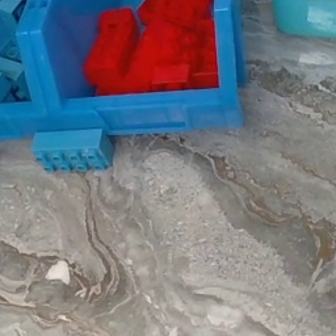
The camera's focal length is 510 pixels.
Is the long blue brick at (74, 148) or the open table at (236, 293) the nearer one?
The open table is nearer.
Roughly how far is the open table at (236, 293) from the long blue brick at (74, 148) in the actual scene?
About 17.3 centimetres, straight-line.
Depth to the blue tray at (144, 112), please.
The blue tray at (144, 112) sits about 39.6 centimetres away.
